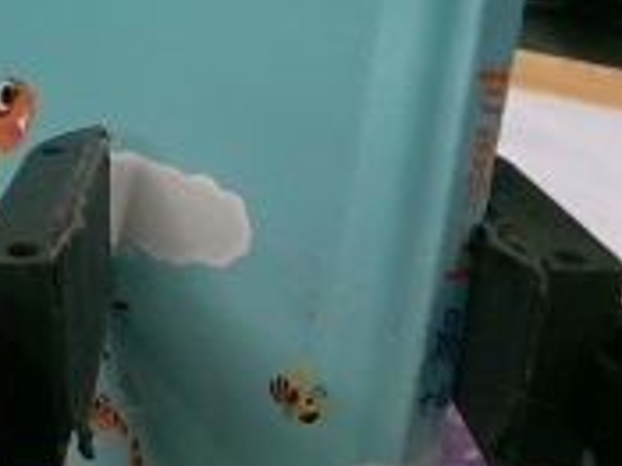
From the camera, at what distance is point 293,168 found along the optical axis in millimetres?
87

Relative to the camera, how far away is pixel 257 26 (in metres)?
0.09

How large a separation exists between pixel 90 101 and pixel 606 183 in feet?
1.08

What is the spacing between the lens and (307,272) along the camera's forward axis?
0.09 metres

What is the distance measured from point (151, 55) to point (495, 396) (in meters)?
0.06

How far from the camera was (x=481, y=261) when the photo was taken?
0.276 ft

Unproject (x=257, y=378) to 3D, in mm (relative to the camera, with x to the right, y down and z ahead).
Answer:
(-7, 17, 92)

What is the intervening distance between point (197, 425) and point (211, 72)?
0.04 metres

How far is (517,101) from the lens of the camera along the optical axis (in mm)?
450

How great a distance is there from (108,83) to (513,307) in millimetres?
63

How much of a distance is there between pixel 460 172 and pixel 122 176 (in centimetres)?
4.8

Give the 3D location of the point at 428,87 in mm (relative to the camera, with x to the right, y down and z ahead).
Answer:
(11, -15, 78)

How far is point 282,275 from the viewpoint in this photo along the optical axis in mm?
88

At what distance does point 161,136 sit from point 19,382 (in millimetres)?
38

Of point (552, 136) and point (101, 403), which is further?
point (552, 136)

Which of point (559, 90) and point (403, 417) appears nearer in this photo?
point (403, 417)

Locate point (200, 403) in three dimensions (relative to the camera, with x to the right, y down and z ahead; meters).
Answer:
(-0.014, 0.021, 0.097)

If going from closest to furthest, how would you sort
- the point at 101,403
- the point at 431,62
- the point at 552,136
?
the point at 431,62 → the point at 101,403 → the point at 552,136

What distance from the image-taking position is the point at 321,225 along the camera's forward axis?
8.5 centimetres

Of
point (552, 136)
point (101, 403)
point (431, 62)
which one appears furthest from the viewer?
point (552, 136)

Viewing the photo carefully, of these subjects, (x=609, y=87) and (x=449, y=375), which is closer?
(x=449, y=375)

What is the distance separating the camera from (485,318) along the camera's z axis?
8.5cm

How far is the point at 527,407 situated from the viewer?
0.08 meters
